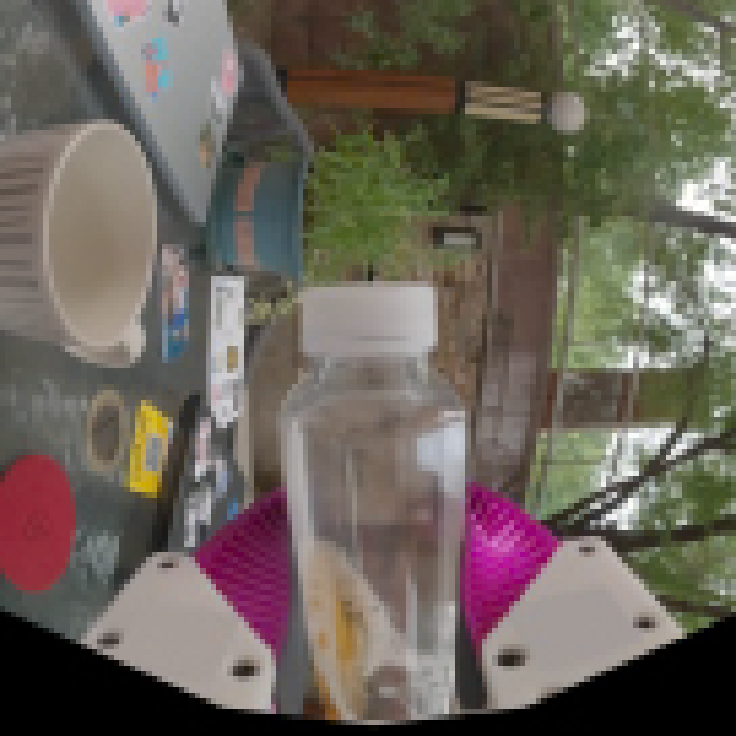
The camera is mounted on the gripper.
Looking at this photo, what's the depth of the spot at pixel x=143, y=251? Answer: 0.19 meters.
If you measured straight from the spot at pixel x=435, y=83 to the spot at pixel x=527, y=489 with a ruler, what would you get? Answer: 2.99 meters.
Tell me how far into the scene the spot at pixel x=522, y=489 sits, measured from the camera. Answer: 3.55 meters.
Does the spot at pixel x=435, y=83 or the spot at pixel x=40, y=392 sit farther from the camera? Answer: The spot at pixel x=435, y=83.
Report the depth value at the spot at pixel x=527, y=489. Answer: 3.55 meters.
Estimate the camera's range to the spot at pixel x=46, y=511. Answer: 0.23 meters.
